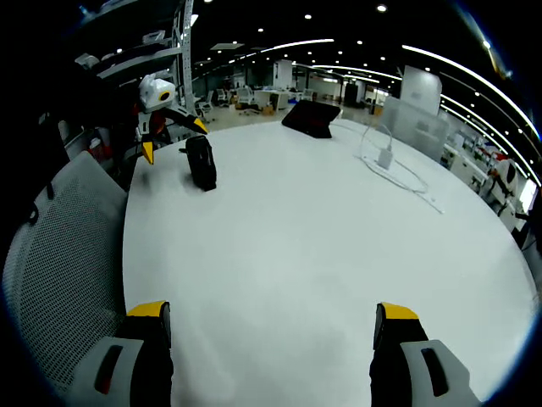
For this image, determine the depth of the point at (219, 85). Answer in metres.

About 4.446 m from the camera.

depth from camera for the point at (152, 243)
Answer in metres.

0.216 m, roughly.

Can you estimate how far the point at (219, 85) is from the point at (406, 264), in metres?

Around 6.258 m, point to point.

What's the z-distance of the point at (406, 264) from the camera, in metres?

It's 0.201 m away.

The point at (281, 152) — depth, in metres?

Looks like 0.443 m.

